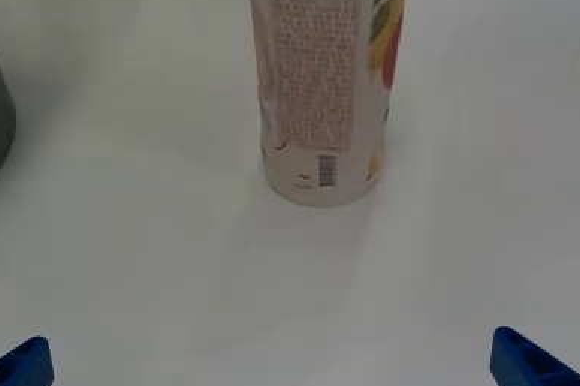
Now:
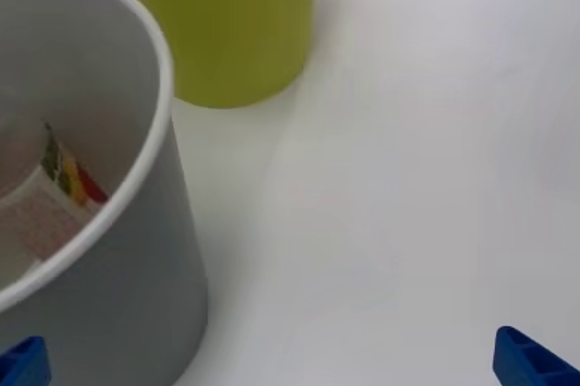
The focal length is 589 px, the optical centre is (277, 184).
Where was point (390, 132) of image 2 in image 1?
out of view
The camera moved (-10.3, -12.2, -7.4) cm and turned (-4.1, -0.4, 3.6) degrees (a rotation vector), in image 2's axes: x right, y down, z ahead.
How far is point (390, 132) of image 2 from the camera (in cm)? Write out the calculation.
In image 1: out of view, so can't triangulate
Depth by eye ≈ 48.6 cm
